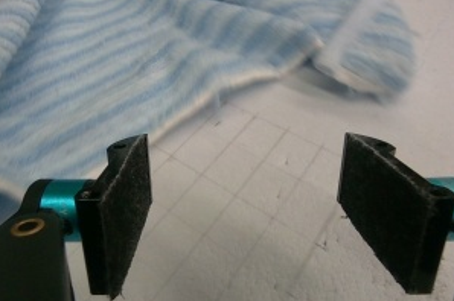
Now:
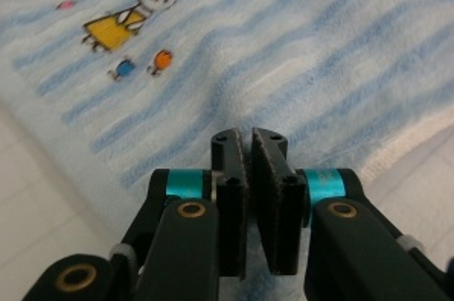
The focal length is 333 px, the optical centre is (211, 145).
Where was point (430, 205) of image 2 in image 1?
[232, 240]
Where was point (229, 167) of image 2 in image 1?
on the gripper
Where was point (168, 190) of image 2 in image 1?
on the gripper
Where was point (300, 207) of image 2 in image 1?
on the gripper
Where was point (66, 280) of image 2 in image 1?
on the gripper
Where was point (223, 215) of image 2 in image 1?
on the gripper
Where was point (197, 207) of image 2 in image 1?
on the gripper
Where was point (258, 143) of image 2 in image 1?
on the gripper
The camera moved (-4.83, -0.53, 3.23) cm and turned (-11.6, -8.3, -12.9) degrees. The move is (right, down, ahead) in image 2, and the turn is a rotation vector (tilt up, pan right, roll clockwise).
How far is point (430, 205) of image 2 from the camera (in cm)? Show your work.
Same point in image 1: (232, 240)
Lens distortion: small
Without the rotation = (232, 240) rotated by (11.6, 8.3, 12.9) degrees = (265, 179)
Disparity in x = 265 - 430 = -165 px
Pixels from centre = 265 - 211 = 54 px
Depth = (focal length × move right - pixels from centre × move ahead) / disparity = (333 × (-4.83) - 54 × 3.23) / (-165) = (-1608.39 - 174.42) / (-165) = -1782.81 / (-165) = 10.8 cm
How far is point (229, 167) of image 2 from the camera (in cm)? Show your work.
Same point in image 1: it moves with the camera, so can't triangulate
Depth ≈ 8.1 cm
